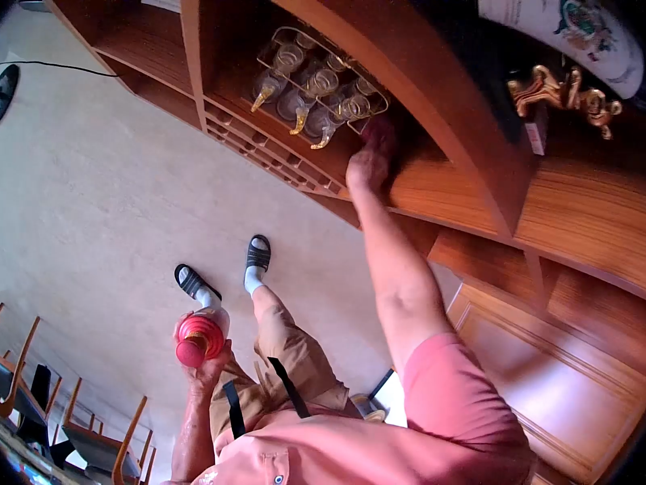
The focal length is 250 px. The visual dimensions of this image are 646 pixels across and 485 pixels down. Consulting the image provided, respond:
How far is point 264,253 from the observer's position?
1.09m

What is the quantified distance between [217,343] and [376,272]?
277 mm

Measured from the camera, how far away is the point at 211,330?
35.4cm

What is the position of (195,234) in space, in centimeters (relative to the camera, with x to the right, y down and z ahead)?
(-54.7, -3.3, 97.0)

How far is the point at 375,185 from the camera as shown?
48.3 centimetres

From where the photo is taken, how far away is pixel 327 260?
131.8cm

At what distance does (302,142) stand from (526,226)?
1.354 feet

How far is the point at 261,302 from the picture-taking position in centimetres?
87.2

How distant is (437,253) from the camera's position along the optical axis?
76.5 centimetres

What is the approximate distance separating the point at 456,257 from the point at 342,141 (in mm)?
502

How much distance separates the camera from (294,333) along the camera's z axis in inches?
25.75

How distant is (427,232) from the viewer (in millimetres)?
837

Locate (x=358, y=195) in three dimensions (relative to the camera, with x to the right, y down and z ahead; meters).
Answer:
(0.065, -0.086, 0.446)

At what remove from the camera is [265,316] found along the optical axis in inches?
28.71

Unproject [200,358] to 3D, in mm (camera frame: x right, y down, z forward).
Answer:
(-166, 160, 284)
